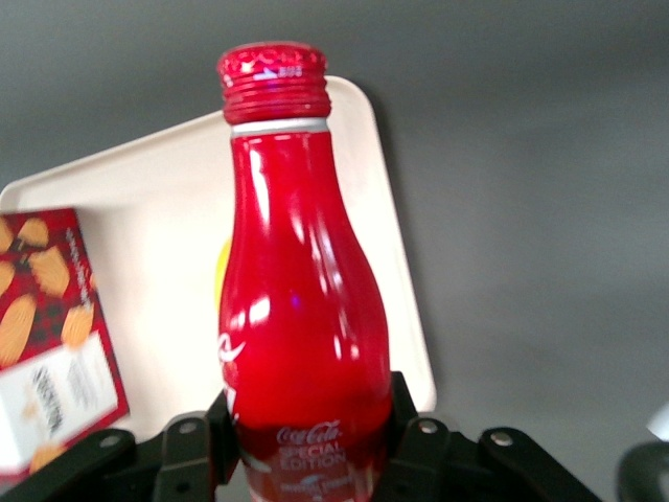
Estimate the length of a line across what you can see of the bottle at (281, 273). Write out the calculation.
Real span ≈ 3.9 cm
Edges: (225, 275), (370, 270)
Span in pixels = √((370 − 225)² + (275 − 270)²) = 145 px
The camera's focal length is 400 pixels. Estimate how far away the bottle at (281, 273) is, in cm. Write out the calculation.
Depth = focal length × real span ÷ span in pixels = 400 × 3.9 ÷ 145 = 10.8 cm
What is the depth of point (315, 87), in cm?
9.9
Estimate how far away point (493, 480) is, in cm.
9.2
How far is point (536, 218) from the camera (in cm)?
26.1
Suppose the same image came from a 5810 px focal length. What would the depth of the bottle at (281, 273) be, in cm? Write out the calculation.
Depth = focal length × real span ÷ span in pixels = 5810 × 3.9 ÷ 145 = 156.3 cm
